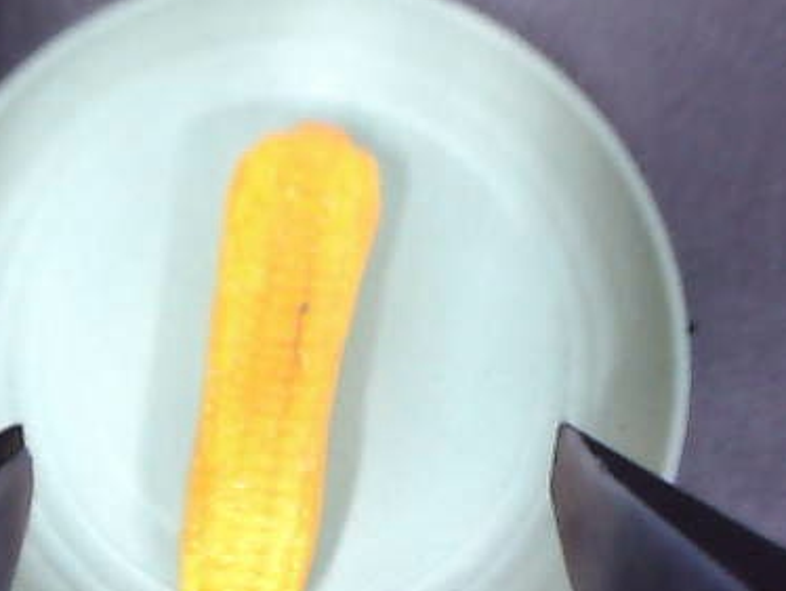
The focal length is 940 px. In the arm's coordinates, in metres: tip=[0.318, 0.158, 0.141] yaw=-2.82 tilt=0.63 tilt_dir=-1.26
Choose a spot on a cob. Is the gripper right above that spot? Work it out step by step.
Cob: at (280, 396)
Going straight down, the gripper lands at: (287, 476)
Offset right in the picture: about -0.003 m
Offset up in the picture: about 0.018 m
Picture right, in the arm's axes = (cos(yaw), sin(yaw)) = (cos(-2.82), sin(-2.82)) = (-0.949, -0.316)
Picture up, in the arm's axes = (-sin(yaw), cos(yaw)) = (0.316, -0.949)
Move = offset right * picture right + offset up * picture up = -0.003 * (-0.949, -0.316) + 0.018 * (0.316, -0.949) = (0.009, -0.016) m
New position = tip + move = (0.318, 0.158) + (0.009, -0.016) = (0.327, 0.142) m
Length of the move = sqrt(0.009^2 + (-0.016)^2) = 0.018 m
Lined up (within 0.02 m)? 0.018 < 0.02, so yes
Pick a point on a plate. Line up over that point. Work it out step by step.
Plate: at (530, 207)
Going straight down, the gripper lands at: (287, 476)
Offset right in the picture: about 0.066 m
Offset up in the picture: about 0.074 m
Picture right, in the arm's axes = (cos(yaw), sin(yaw)) = (cos(-2.82), sin(-2.82)) = (-0.949, -0.316)
Picture up, in the arm's axes = (-sin(yaw), cos(yaw)) = (0.316, -0.949)
Move = offset right * picture right + offset up * picture up = 0.066 * (-0.949, -0.316) + 0.074 * (0.316, -0.949) = (-0.039, -0.091) m
New position = tip + move = (0.318, 0.158) + (-0.039, -0.091) = (0.279, 0.067) m
Length of the move = sqrt((-0.039)^2 + (-0.091)^2) = 0.099 m
Already lined up (within 0.02 m)? 0.099 >= 0.02, so no
